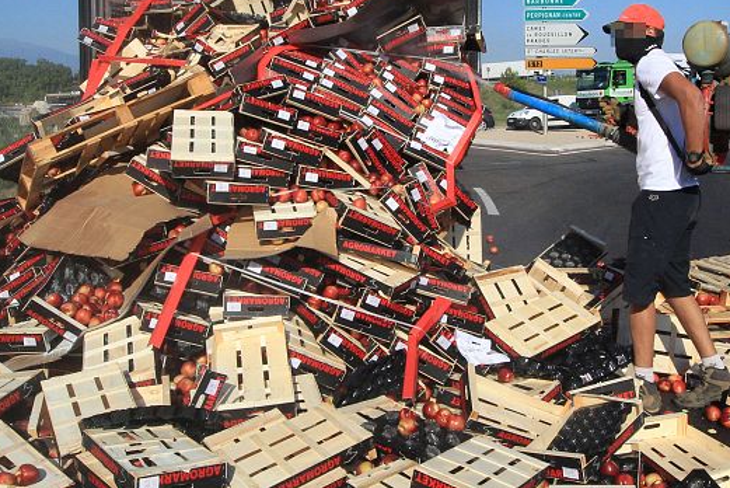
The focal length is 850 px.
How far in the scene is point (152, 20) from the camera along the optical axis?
31.5 feet

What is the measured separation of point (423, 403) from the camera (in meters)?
5.31

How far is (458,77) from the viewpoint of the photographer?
812cm

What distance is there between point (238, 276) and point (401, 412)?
1.63 m

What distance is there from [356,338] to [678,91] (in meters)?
2.61

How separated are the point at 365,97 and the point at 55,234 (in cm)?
266

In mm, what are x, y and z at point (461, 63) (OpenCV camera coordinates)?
(976, -1819, 8519)

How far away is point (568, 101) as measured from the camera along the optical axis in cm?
3750

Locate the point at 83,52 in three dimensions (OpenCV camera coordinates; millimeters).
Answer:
(-2951, -2017, 9223)

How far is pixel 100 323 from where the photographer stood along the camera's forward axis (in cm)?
603

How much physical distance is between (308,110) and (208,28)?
2626 millimetres

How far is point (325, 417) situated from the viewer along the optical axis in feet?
15.4

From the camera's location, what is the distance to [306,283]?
5.77 metres

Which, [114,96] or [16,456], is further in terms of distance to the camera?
[114,96]

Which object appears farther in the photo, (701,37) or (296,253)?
(296,253)

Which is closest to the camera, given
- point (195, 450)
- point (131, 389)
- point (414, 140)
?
point (195, 450)

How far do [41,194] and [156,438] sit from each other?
2.93 meters

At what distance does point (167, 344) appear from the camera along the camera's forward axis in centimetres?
558

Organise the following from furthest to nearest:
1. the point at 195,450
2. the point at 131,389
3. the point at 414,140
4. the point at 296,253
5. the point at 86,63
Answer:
the point at 86,63
the point at 414,140
the point at 296,253
the point at 131,389
the point at 195,450

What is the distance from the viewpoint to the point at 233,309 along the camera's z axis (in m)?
5.57

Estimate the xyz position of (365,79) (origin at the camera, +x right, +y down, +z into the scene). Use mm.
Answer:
(3, -1444, 7470)

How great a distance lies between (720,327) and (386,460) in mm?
3241

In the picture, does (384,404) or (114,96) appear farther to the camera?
(114,96)
